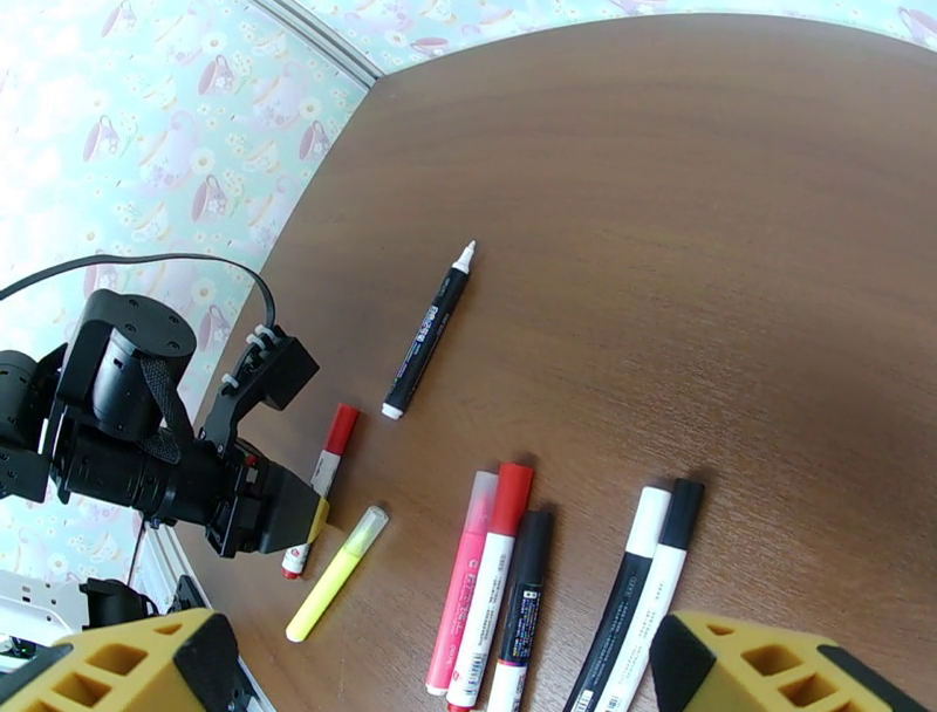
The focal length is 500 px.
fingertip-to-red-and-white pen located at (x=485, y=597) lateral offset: right by 0.5 inches
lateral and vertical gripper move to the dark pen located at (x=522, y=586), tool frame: right by 1.2 inches / down by 4.3 inches
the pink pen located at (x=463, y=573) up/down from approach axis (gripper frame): down by 4.8 inches
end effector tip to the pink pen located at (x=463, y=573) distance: 6.9 inches
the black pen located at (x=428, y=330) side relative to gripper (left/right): left
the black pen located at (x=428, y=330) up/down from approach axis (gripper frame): down by 1.3 inches
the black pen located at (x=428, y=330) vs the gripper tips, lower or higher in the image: higher
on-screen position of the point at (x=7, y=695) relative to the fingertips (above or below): below
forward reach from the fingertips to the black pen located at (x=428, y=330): 10.3 inches
